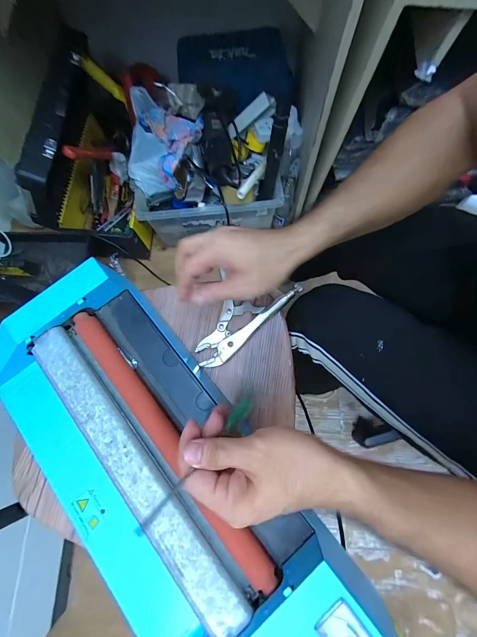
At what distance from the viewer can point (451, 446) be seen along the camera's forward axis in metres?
0.307

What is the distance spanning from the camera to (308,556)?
24.2 centimetres

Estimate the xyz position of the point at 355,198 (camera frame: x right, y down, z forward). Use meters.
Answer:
(0.112, -0.114, 0.252)

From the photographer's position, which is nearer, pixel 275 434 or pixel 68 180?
pixel 275 434

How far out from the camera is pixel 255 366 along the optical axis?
376 millimetres

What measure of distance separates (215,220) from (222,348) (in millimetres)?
502

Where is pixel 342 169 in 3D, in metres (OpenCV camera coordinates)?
(0.270, -0.387, 0.686)

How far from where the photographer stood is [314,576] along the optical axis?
0.224 metres

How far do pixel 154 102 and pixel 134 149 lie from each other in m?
0.153

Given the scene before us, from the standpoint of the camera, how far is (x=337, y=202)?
0.252 m

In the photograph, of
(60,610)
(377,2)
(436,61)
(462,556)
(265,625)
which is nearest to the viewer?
(462,556)

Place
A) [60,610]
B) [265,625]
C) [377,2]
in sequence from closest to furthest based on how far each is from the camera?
[265,625], [377,2], [60,610]

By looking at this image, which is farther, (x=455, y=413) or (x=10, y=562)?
(x=10, y=562)

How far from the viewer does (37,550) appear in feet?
2.339

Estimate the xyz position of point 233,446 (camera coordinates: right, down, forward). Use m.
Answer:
(-0.003, 0.095, 0.196)

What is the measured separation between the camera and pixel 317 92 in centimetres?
58.4

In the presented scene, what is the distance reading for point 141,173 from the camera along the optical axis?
700 mm

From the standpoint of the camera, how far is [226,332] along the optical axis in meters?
0.375

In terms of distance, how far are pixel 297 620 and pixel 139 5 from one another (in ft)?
3.879

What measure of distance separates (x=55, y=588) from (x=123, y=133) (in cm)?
131.2

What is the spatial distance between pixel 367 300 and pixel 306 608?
33.5 cm

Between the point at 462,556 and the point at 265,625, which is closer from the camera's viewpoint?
the point at 462,556

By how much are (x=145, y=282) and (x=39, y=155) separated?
0.410m
